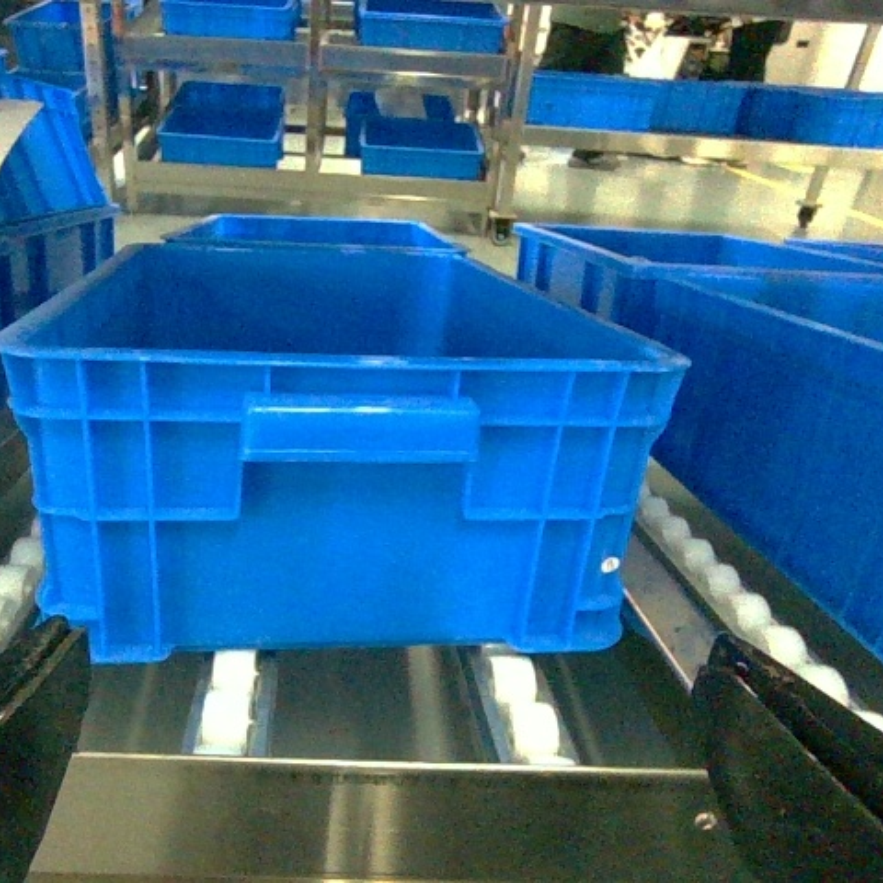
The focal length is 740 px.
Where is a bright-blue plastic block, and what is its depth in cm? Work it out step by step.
Pixel: (295, 446)
Endpoints: (31, 456), (653, 440)
Size in pixels = √((653 − 31)² + (456 − 440)²) = 622 px
Actual size ≈ 28.7 cm
Depth = focal length × actual size / size in pixels = 740 × 28.7 / 622 = 34.1 cm
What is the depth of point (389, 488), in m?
0.346
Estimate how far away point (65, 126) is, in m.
0.960
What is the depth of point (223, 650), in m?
0.386
